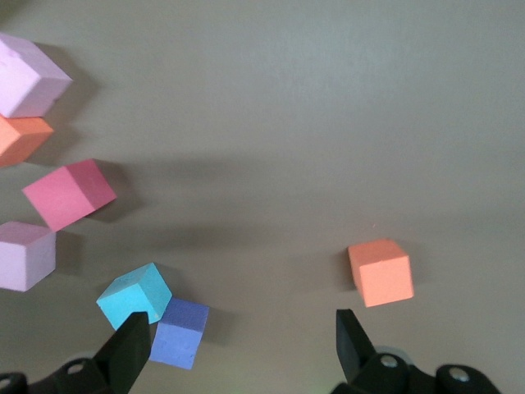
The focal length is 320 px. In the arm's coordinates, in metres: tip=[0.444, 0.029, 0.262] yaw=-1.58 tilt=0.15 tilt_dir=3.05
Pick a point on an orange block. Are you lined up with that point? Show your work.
Orange block: at (380, 263)
Where the gripper would land: (256, 191)
Gap right in the image ≈ 0.150 m
Gap up in the image ≈ -0.078 m
Image right, in the arm's axes = (cos(yaw), sin(yaw)) = (cos(-1.58), sin(-1.58)) = (-0.009, -1.000)
Image up, in the arm's axes = (-sin(yaw), cos(yaw)) = (1.000, -0.009)
Move = gap right · image right + gap up · image up = 0.150 · (-0.009, -1.000) + (-0.078) · (1.000, -0.009) = (-0.079, -0.149) m
Target = tip + move = (0.444, 0.029) + (-0.079, -0.149) = (0.365, -0.120) m
Distance to move = √((-0.079)² + (-0.149)²) = 0.169 m
Lined up (within 0.02 m)? 0.169 ≥ 0.02, so no
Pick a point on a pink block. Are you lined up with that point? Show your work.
Pink block: at (70, 193)
Where the gripper would land: (256, 191)
Gap right in the image ≈ -0.211 m
Gap up in the image ≈ 0.014 m
Image right, in the arm's axes = (cos(yaw), sin(yaw)) = (cos(-1.58), sin(-1.58)) = (-0.009, -1.000)
Image up, in the arm's axes = (-sin(yaw), cos(yaw)) = (1.000, -0.009)
Move = gap right · image right + gap up · image up = -0.211 · (-0.009, -1.000) + 0.014 · (1.000, -0.009) = (0.016, 0.211) m
Target = tip + move = (0.444, 0.029) + (0.016, 0.211) = (0.460, 0.240) m
Distance to move = √(0.016² + 0.211²) = 0.212 m
Lined up (within 0.02 m)? 0.212 ≥ 0.02, so no
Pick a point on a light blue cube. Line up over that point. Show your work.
Light blue cube: at (141, 290)
Where the gripper would land: (256, 191)
Gap right in the image ≈ -0.145 m
Gap up in the image ≈ -0.113 m
Image right, in the arm's axes = (cos(yaw), sin(yaw)) = (cos(-1.58), sin(-1.58)) = (-0.009, -1.000)
Image up, in the arm's axes = (-sin(yaw), cos(yaw)) = (1.000, -0.009)
Move = gap right · image right + gap up · image up = -0.145 · (-0.009, -1.000) + (-0.113) · (1.000, -0.009) = (-0.112, 0.146) m
Target = tip + move = (0.444, 0.029) + (-0.112, 0.146) = (0.332, 0.175) m
Distance to move = √((-0.112)² + 0.146²) = 0.184 m
Lined up already (within 0.02 m)? 0.184 ≥ 0.02, so no
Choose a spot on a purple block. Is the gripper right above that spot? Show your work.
Purple block: at (28, 254)
Where the gripper would land: (256, 191)
Gap right in the image ≈ -0.278 m
Gap up in the image ≈ -0.063 m
Image right, in the arm's axes = (cos(yaw), sin(yaw)) = (cos(-1.58), sin(-1.58)) = (-0.009, -1.000)
Image up, in the arm's axes = (-sin(yaw), cos(yaw)) = (1.000, -0.009)
Move = gap right · image right + gap up · image up = -0.278 · (-0.009, -1.000) + (-0.063) · (1.000, -0.009) = (-0.060, 0.279) m
Target = tip + move = (0.444, 0.029) + (-0.060, 0.279) = (0.384, 0.308) m
Distance to move = √((-0.060)² + 0.279²) = 0.285 m
Lined up (within 0.02 m)? 0.285 ≥ 0.02, so no
